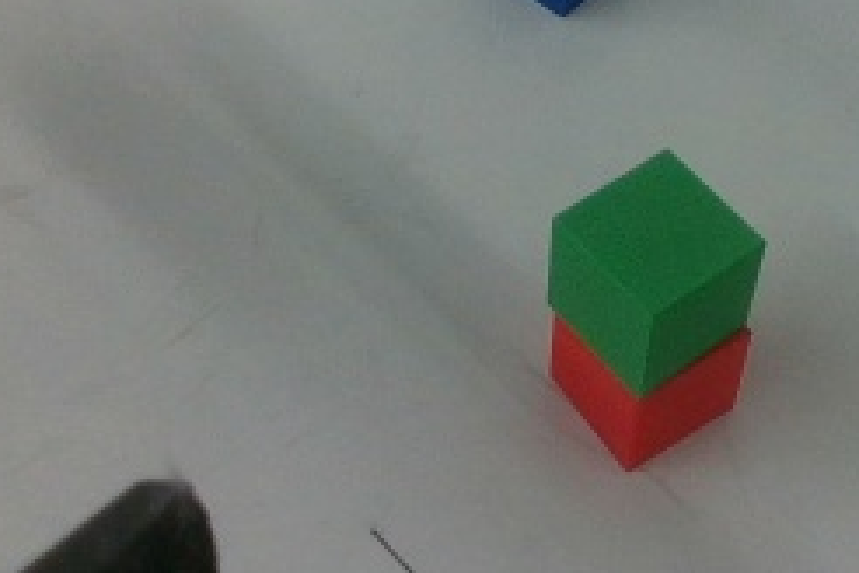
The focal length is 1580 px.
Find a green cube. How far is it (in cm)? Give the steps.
Position in the image: (658, 253)
Edges: (583, 338), (721, 200)
Size in the image = √((721 − 583)² + (338 − 200)²) = 195 px
Physical size ≈ 6.7 cm
Depth = focal length × physical size / size in the image = 1580 × 6.7 / 195 = 54.3 cm
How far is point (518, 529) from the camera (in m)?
0.546
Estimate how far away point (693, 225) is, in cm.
50.9
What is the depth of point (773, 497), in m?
0.561
